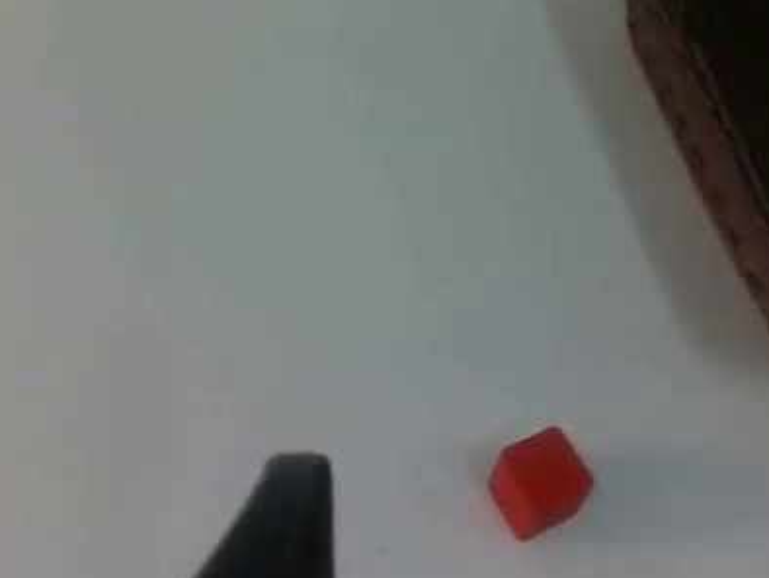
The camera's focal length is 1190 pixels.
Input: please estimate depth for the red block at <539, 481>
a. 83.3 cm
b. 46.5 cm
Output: b.
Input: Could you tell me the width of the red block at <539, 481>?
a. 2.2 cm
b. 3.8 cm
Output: b.
